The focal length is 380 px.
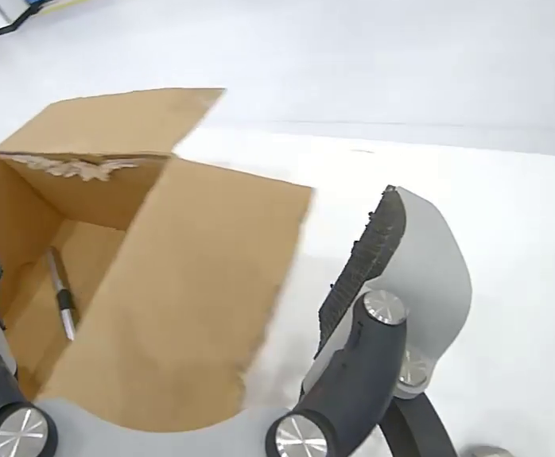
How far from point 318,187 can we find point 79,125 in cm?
29.3

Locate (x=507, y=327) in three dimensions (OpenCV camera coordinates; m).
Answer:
(0.179, 0.079, 0.358)

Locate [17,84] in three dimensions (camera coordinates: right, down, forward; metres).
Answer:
(-2.028, -1.099, 2.480)

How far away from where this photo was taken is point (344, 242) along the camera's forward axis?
0.43 metres

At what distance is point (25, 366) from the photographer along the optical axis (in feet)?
1.38

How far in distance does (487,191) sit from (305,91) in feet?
3.95

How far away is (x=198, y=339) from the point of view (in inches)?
9.56

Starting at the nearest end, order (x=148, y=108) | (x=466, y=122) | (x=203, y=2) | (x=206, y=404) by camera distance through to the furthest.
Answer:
(x=206, y=404)
(x=148, y=108)
(x=466, y=122)
(x=203, y=2)

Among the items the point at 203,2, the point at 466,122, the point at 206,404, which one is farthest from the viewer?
the point at 203,2

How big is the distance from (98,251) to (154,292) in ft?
0.91

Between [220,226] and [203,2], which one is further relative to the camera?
[203,2]

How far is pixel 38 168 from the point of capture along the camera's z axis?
1.349ft

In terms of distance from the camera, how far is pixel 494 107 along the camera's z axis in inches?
49.12

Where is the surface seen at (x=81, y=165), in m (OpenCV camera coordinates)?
(-0.215, -0.064, 0.374)

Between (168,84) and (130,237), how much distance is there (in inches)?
70.49

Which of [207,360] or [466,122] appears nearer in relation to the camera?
[207,360]

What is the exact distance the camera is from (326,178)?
0.47 metres

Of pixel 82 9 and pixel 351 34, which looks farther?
pixel 82 9

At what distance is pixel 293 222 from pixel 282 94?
1.37 meters

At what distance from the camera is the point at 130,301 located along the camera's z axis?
0.838 feet

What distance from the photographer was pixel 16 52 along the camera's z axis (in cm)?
290.3

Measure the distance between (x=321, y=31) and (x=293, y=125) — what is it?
594 millimetres

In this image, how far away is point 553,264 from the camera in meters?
0.38
